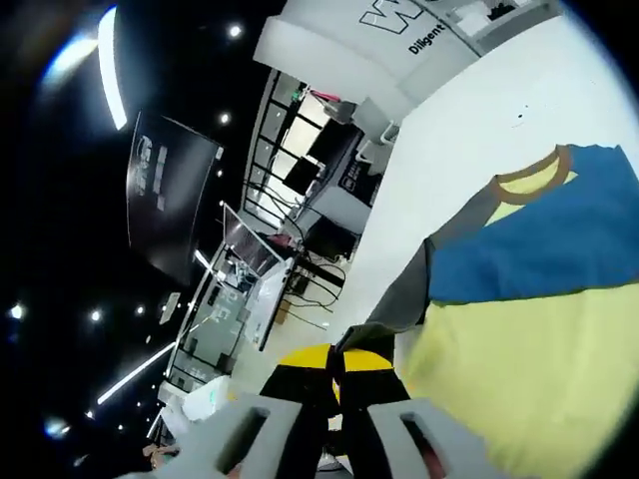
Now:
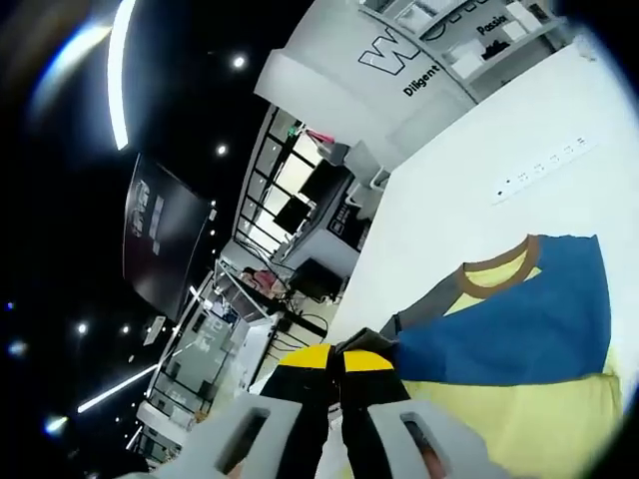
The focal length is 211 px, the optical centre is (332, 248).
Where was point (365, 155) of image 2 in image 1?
[374, 111]
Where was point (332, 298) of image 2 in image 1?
[347, 257]
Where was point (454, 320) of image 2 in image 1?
[496, 229]
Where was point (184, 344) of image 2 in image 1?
[200, 319]
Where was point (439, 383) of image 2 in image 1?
[492, 302]
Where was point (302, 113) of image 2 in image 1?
[304, 74]
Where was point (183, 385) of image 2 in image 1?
[201, 360]
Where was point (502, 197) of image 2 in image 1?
[523, 119]
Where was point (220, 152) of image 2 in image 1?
[223, 120]
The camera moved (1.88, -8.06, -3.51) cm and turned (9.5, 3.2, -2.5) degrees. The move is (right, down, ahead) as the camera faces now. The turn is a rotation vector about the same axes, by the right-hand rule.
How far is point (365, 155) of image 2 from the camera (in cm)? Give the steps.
Match in image 1: (374, 111)
Lens distortion: too large to triangulate
Depth ~ 198.7 cm
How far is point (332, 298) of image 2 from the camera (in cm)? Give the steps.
Match in image 1: (347, 257)
Lens distortion: small
Without the rotation = (347, 257) rotated by (-9.5, -3.2, 2.5) degrees = (334, 293)
Parallax in y = 293 - 298 = -5 px, too small to triangulate
Depth ~ 246.0 cm
